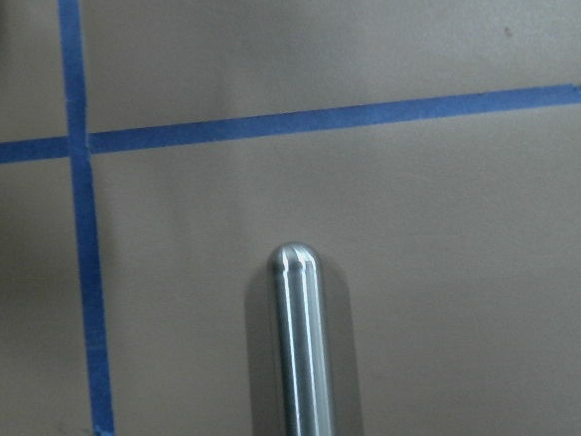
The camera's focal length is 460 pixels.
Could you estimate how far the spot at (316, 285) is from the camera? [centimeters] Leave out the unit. 19.4
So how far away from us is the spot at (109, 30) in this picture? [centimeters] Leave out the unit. 21.5
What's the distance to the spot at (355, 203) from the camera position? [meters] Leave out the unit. 0.213
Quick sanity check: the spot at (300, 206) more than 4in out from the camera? Yep.
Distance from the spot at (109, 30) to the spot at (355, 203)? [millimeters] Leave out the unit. 139
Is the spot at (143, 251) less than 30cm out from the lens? Yep.
